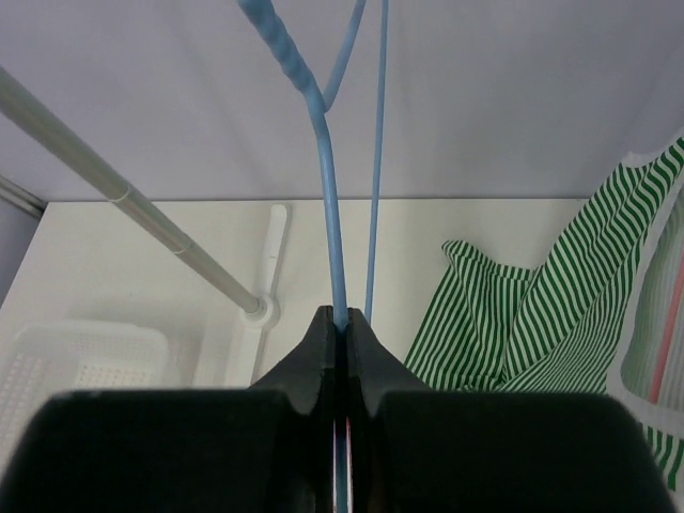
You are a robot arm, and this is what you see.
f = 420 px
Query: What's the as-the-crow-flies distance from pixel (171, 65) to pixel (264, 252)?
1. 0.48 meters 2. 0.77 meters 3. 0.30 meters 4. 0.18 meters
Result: 3.
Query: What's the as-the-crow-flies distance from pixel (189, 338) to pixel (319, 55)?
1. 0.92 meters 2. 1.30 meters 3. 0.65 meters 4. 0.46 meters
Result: 4.
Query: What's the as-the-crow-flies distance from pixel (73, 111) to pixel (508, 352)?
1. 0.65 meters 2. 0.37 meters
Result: 1.
